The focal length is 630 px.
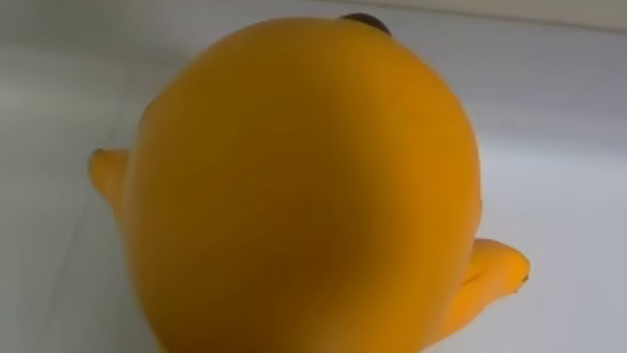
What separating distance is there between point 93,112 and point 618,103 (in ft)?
0.64

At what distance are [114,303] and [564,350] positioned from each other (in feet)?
0.46

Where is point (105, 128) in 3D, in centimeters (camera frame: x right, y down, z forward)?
(-7.9, -1.8, 23.0)

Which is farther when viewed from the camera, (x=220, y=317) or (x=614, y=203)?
(x=614, y=203)

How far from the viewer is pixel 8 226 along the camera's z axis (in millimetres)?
212

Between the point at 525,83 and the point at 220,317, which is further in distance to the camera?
the point at 525,83

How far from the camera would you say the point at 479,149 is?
9.00 inches

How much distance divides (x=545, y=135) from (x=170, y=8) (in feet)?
0.51

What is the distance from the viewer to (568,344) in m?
0.20

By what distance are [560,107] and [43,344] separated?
197 millimetres

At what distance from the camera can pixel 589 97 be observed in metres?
0.24

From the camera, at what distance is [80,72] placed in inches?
9.52

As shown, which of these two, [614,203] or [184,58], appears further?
[184,58]

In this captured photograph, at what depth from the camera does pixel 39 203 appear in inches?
8.50

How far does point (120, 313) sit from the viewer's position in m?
0.20

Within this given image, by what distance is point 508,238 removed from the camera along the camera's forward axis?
21.3cm

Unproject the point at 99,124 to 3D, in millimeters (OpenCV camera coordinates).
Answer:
(-82, -20, 231)
